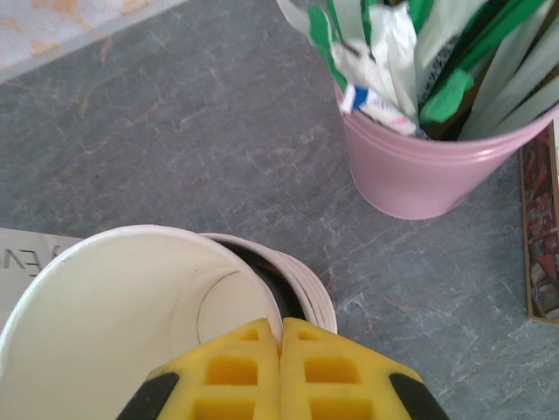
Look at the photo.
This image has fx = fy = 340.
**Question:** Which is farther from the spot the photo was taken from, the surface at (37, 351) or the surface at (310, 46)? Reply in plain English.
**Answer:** The surface at (310, 46) is further away.

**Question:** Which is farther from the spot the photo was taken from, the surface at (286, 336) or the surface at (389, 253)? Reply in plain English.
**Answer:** The surface at (389, 253) is further away.

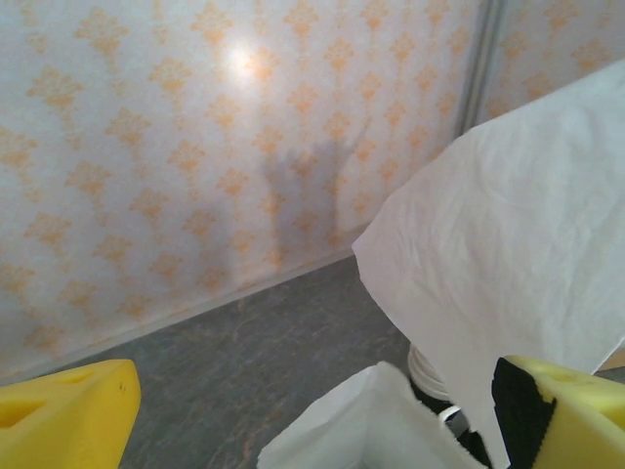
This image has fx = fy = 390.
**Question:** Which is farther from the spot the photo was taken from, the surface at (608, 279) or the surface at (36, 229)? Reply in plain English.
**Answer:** The surface at (36, 229) is further away.

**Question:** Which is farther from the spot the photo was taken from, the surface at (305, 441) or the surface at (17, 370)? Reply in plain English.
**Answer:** The surface at (17, 370) is further away.

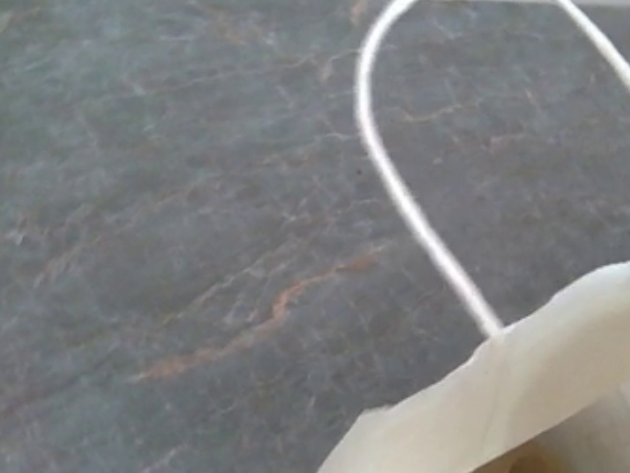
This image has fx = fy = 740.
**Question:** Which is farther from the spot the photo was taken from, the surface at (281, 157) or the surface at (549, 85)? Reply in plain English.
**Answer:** The surface at (549, 85) is further away.

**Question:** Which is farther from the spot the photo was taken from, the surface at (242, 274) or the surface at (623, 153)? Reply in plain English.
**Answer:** The surface at (623, 153) is further away.

